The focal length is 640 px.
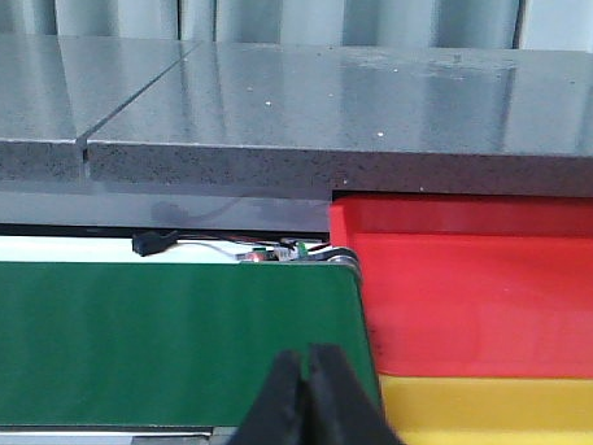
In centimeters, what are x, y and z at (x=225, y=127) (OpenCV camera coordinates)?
(-6.8, -9.1, 61.2)

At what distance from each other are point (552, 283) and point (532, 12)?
2.473 ft

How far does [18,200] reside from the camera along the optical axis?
0.599m

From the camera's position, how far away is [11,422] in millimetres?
279

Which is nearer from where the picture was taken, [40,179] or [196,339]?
[196,339]

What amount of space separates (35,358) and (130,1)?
0.940 m

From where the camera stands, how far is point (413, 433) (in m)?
0.372

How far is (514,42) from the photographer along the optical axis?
45.69 inches

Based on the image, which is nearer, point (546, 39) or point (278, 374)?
point (278, 374)

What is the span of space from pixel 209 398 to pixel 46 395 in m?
0.075

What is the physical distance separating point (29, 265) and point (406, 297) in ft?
0.903

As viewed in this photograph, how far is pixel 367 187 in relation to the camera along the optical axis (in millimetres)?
574

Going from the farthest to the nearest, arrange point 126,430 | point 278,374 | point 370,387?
point 370,387
point 126,430
point 278,374

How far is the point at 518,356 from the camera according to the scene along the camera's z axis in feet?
1.437

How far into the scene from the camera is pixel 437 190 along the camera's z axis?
0.572 metres

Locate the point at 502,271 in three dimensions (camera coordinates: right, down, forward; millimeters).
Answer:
(175, 42, 543)

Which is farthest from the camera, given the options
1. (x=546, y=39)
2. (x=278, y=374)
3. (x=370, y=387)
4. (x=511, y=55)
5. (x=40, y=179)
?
(x=546, y=39)

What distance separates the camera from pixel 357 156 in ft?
1.842

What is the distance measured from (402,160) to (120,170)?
0.251 meters

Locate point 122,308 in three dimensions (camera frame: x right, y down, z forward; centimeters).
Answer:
(-9.8, 4.8, 36.2)

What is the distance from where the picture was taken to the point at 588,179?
0.563 meters

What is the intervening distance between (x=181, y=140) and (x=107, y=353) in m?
0.282

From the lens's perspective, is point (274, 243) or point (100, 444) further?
point (274, 243)
